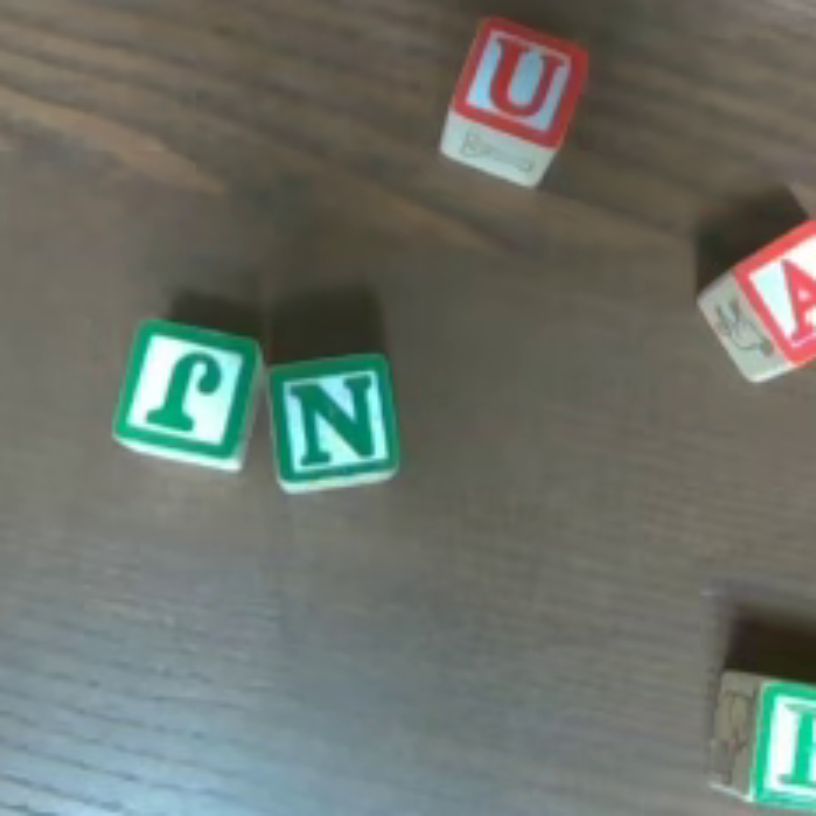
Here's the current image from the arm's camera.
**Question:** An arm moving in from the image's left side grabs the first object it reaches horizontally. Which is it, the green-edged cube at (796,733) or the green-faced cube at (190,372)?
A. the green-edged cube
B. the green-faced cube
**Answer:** B.

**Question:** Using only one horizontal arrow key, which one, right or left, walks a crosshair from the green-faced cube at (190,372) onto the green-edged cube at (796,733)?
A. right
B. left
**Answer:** A.

